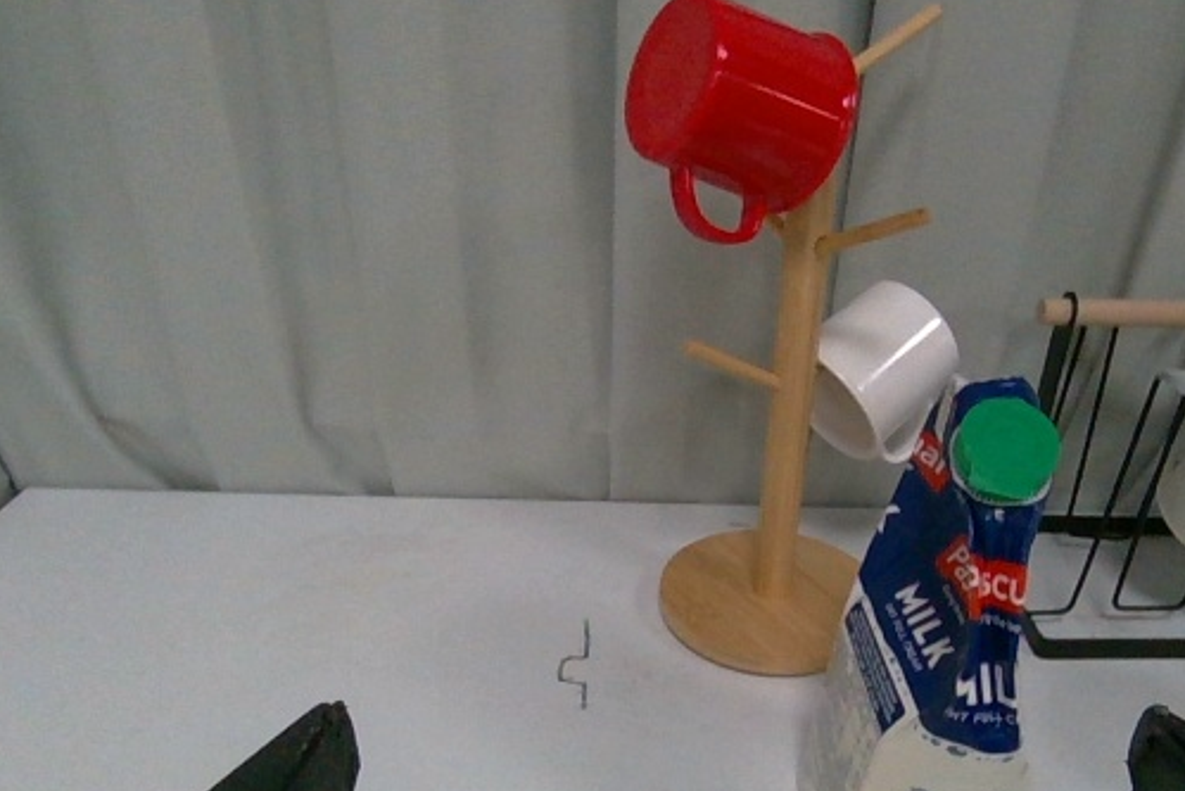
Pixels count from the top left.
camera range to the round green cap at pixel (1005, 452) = 28.0 cm.
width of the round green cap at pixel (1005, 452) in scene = 3.0 cm.
